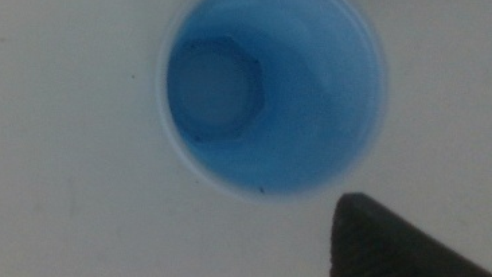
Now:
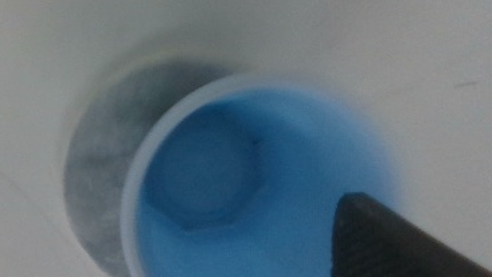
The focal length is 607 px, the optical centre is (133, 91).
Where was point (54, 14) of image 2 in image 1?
hidden
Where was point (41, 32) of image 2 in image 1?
hidden
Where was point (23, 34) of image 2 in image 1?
hidden
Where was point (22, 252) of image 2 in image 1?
out of view
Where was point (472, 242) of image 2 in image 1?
out of view
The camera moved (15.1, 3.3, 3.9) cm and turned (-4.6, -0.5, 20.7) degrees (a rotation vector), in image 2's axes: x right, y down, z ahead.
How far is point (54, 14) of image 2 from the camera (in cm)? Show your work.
In image 1: hidden, so can't triangulate
Estimated depth ~ 22.8 cm
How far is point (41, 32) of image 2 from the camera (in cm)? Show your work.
In image 1: hidden, so can't triangulate
Estimated depth ~ 22.8 cm
